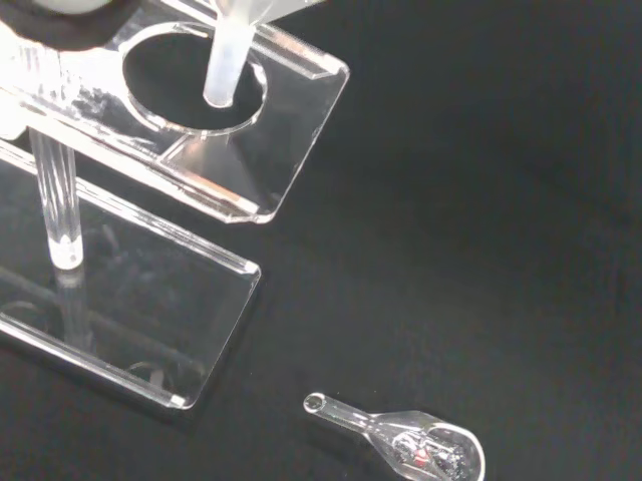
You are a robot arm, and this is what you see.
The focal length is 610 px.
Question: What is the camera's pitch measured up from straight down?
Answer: Around 33°

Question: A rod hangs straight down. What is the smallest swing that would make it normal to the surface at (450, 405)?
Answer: Around 0°

